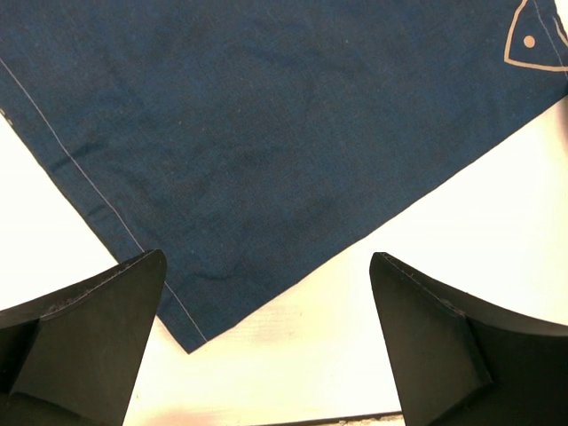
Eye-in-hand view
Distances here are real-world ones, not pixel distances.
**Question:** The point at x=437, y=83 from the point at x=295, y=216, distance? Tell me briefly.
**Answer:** Straight line: 17.5 centimeters.

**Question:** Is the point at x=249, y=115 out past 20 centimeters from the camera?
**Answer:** yes

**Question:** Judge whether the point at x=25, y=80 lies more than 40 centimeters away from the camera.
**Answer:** no

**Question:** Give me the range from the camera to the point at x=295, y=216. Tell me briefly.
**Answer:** 28.8 centimeters.

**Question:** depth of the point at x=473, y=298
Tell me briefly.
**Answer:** About 9.3 centimeters from the camera.

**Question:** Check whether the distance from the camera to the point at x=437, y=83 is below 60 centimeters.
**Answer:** yes

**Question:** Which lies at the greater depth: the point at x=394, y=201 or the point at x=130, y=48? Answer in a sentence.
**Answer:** The point at x=394, y=201 is further.

